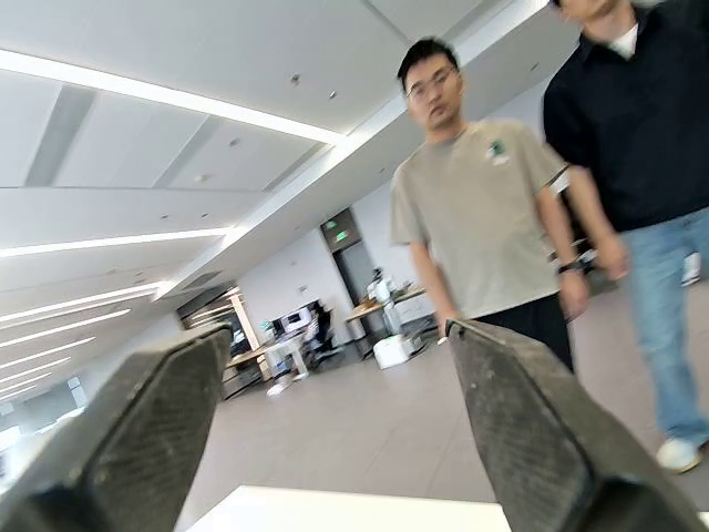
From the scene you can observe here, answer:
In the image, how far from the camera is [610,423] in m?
0.060

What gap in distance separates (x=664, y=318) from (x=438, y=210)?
872mm

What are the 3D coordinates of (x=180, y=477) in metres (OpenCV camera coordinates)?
(-0.037, 0.039, 0.073)

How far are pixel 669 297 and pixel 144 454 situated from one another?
1513mm

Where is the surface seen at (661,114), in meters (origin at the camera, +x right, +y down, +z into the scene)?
(0.835, -0.479, 0.887)

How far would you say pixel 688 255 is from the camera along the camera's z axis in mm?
1047

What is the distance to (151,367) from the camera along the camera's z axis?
69mm

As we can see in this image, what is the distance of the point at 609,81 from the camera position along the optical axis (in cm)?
91.8

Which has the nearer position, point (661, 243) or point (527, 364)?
point (527, 364)

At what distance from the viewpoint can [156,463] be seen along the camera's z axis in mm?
68

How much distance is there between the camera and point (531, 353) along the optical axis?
0.231 ft

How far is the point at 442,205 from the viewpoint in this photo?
1.026 metres

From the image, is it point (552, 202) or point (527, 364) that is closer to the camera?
point (527, 364)

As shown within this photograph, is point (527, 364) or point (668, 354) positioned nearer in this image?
point (527, 364)

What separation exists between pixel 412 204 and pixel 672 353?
3.464ft

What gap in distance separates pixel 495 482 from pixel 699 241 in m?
1.412

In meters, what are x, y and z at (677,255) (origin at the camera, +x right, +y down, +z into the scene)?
(1.027, -0.120, 1.046)

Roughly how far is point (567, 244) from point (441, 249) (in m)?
0.362

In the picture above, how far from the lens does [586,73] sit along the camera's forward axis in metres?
0.952

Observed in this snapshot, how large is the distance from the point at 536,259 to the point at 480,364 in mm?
1054

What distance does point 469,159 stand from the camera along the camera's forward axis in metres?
1.005
